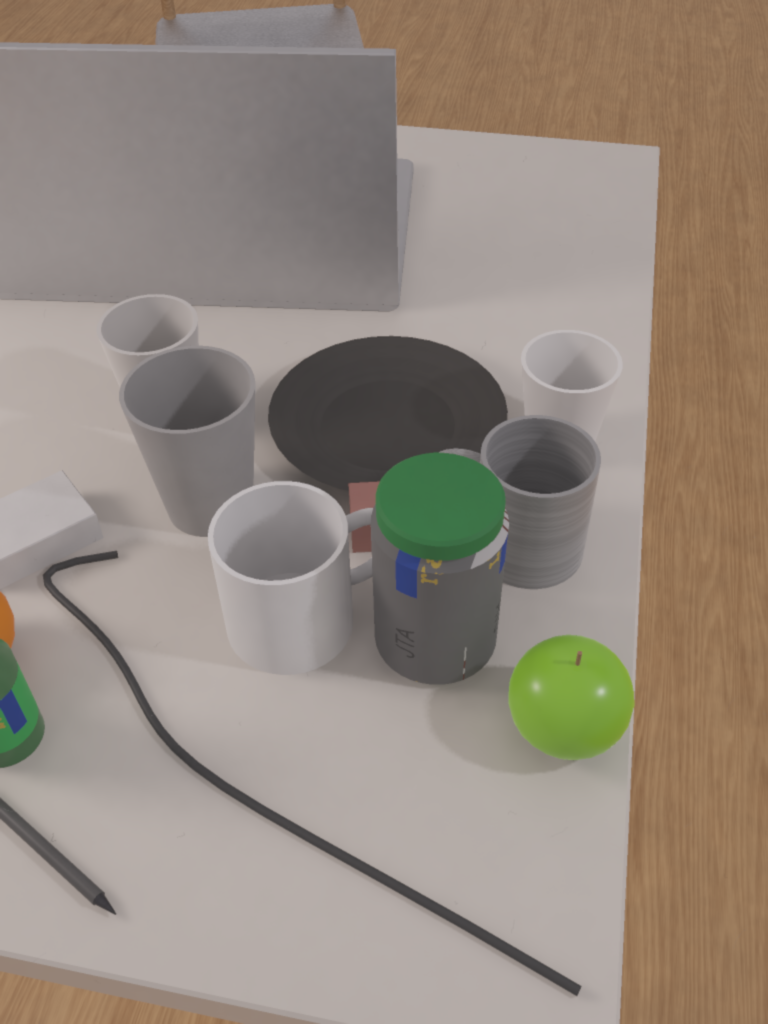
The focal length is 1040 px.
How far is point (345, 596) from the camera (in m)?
0.612
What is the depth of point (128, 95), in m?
0.732
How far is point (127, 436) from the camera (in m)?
0.773
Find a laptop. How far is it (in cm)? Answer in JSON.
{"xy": [202, 175], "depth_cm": 78.0}
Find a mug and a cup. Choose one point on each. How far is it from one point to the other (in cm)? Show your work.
Mug: pixel (536, 517), depth: about 61.9 cm
Cup: pixel (198, 454), depth: about 63.5 cm
Offset across the image: about 20.7 cm
Depth offset = 63.5 - 61.9 = 1.6 cm
Total distance = sqrt(offset across the image^2 + depth offset^2) = sqrt(20.7^2 + 1.6^2) = 20.8 cm
